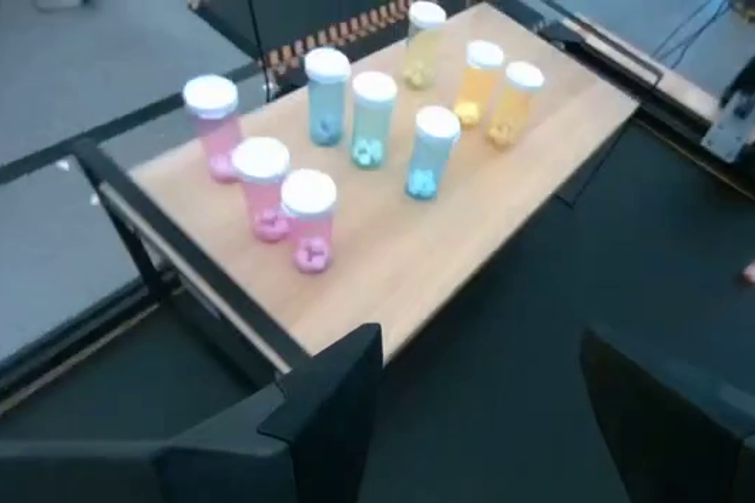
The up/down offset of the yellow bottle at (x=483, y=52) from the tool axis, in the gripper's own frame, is 0.083 m up.
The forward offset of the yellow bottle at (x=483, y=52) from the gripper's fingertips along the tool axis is 0.262 m.
